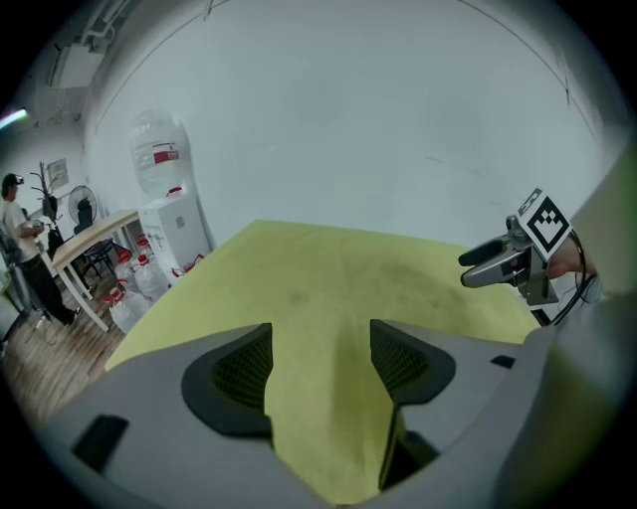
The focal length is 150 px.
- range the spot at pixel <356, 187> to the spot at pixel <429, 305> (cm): 54.2
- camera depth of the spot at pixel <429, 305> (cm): 24.1
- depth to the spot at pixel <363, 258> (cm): 36.5
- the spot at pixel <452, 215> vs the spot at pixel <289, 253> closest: spot at pixel <289, 253>
